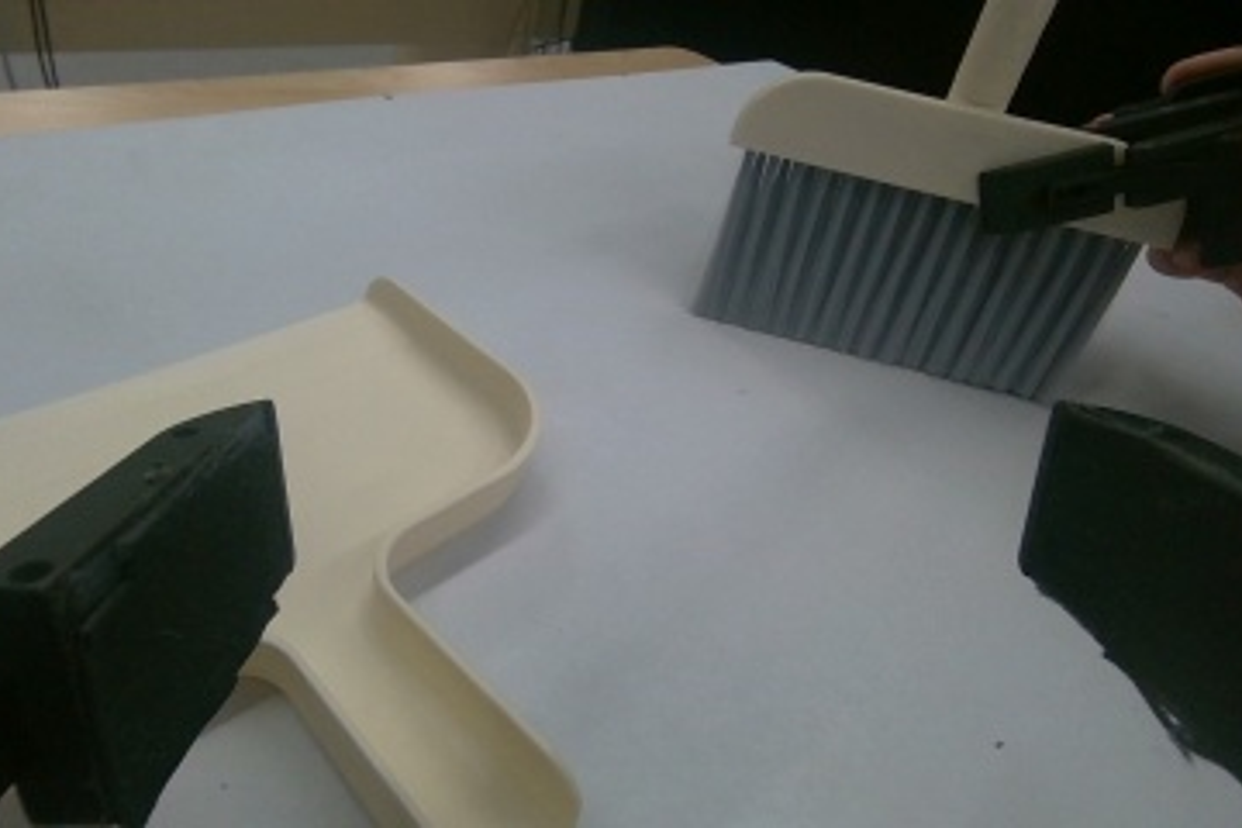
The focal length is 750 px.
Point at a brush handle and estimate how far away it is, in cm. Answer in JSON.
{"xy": [974, 81], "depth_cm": 25.7}
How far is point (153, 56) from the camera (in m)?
1.306
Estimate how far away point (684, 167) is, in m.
0.435
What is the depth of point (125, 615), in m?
0.062
